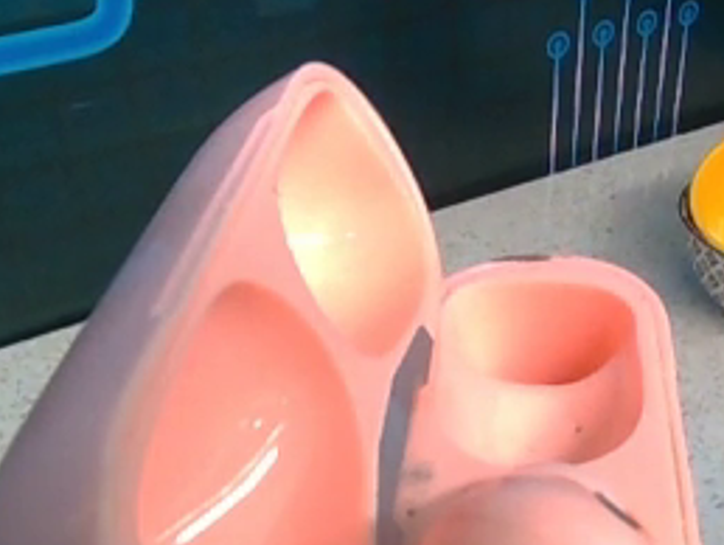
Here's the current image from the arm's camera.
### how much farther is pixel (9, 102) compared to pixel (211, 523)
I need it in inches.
19.2

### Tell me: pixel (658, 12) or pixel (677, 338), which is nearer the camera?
pixel (677, 338)

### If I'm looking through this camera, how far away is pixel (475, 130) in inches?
27.0

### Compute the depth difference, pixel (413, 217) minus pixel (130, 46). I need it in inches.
-18.4

